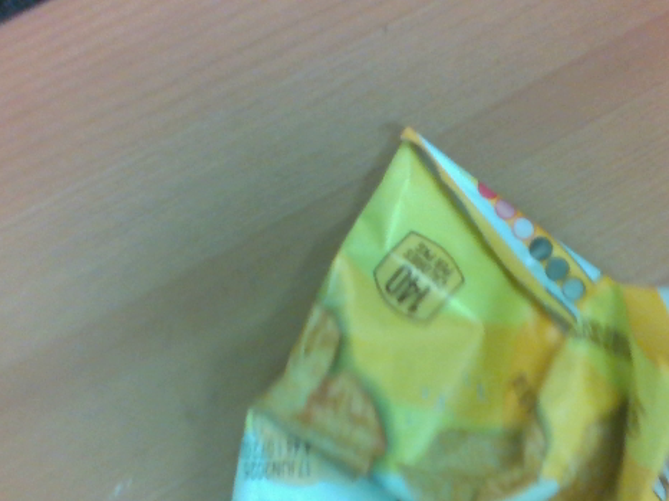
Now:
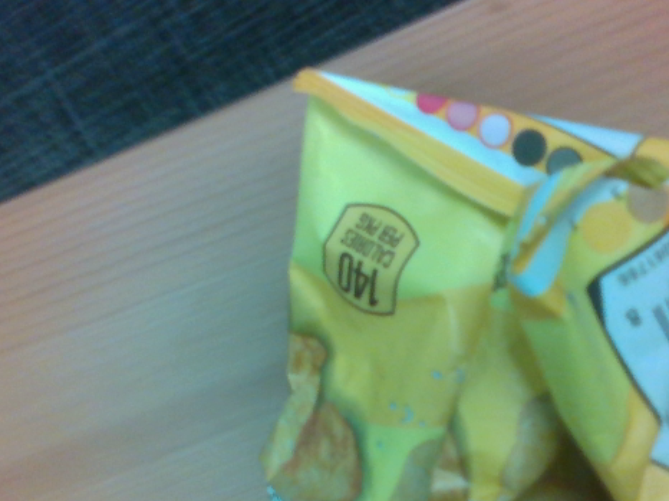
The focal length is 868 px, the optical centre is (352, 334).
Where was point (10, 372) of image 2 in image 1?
out of view
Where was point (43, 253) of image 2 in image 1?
out of view
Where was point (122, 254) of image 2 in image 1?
out of view
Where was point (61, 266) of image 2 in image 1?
out of view
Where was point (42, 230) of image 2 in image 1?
out of view
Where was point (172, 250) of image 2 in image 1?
out of view
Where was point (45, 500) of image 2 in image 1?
out of view
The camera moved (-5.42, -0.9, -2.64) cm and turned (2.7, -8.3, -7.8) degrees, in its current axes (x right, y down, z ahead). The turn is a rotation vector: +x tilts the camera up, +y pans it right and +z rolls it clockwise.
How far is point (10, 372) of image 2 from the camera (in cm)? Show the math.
In image 1: out of view, so can't triangulate
Estimated depth ≈ 24.2 cm
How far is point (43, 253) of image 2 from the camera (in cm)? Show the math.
In image 1: out of view, so can't triangulate
Estimated depth ≈ 23.7 cm
